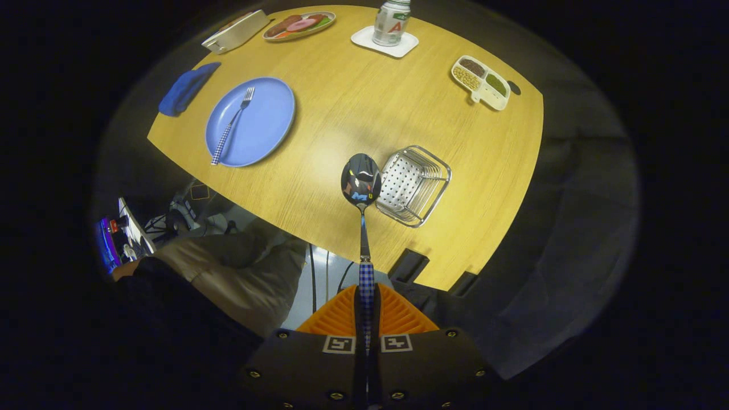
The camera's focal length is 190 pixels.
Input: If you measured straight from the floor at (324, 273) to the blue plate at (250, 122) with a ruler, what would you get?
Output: 106.5 cm.
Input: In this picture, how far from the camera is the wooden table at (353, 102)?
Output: 28.2 cm.
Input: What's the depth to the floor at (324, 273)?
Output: 110.9 cm.
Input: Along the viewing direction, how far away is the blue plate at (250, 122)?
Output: 26.3 cm.
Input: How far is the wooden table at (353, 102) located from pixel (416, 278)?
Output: 43.0 cm.
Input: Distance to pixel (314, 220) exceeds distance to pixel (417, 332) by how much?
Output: 25.7 cm.
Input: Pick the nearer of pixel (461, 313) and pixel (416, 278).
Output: Pixel (416, 278).
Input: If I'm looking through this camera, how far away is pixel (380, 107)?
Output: 28.9 cm.
